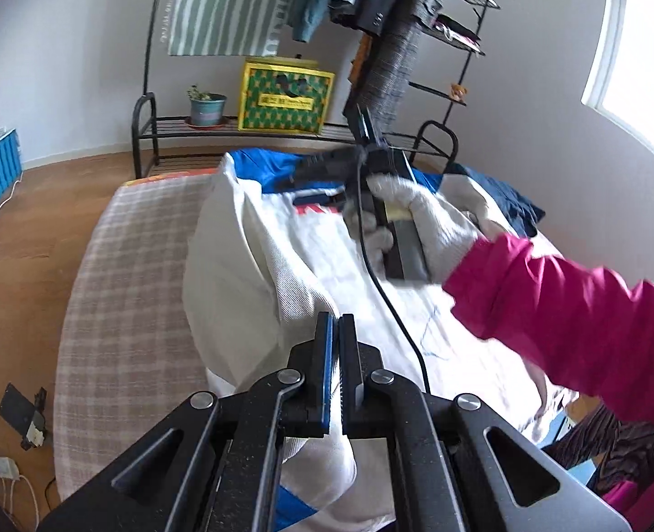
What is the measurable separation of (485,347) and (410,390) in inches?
14.43

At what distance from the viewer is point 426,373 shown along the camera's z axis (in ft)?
0.993

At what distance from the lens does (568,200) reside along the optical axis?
3.312ft

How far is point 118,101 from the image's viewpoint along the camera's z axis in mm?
1009

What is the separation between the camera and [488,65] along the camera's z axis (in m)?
1.235

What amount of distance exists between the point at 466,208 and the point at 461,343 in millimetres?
409

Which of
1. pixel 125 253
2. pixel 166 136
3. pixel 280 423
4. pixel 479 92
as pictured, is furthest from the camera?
pixel 479 92

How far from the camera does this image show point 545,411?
0.290 metres

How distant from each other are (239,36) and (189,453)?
1188 mm

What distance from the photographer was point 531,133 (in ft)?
3.712

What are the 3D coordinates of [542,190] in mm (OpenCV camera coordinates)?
(1158, -388, 1147)

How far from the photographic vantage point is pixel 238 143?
4.543 feet

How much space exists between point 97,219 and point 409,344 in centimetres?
114.8

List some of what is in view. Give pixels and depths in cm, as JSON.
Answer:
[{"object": "checked bed", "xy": [119, 281], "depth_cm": 33.4}]

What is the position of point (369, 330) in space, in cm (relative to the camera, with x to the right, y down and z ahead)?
(5.1, 7.7, 33.0)

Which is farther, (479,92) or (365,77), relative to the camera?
(479,92)

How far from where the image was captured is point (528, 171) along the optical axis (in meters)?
1.205

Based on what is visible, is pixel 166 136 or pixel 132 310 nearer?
pixel 132 310
